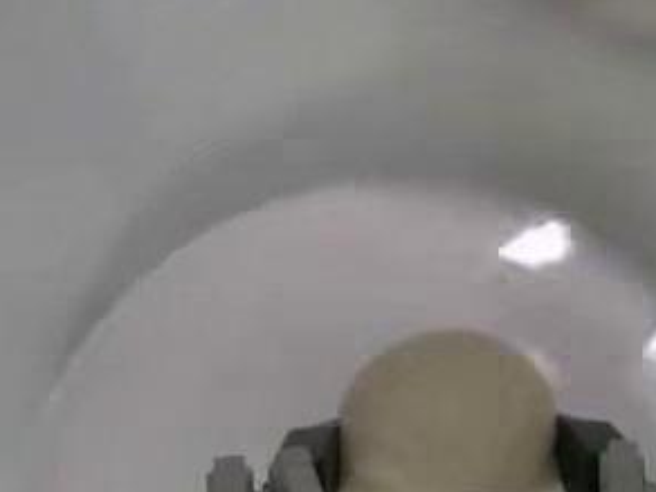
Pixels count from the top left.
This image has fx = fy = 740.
The z-distance from the camera to the point at [124, 259] is 34.8cm.
The z-distance from the camera to the point at [93, 64] is 35.6cm.
The z-distance from the camera to the point at [427, 392] is 22.9cm.
The z-distance from the camera to the point at [540, 37] is 35.0cm.
The z-distance from the camera to the point at [614, 304] is 31.7cm.
